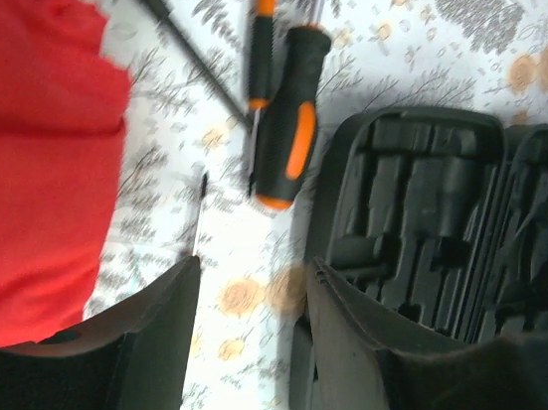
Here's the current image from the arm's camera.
Input: For this image, is the camera closer to the point at (469, 83) or not, when compared with the point at (287, 133)? Write 1 for yes and 0 for no.
Output: 0
Input: Guess how far the point at (544, 247) is from the lens. Answer in millimeters.
Output: About 354mm
Input: distance from the point at (544, 247) to the point at (519, 3) in millimeters?
Output: About 208mm
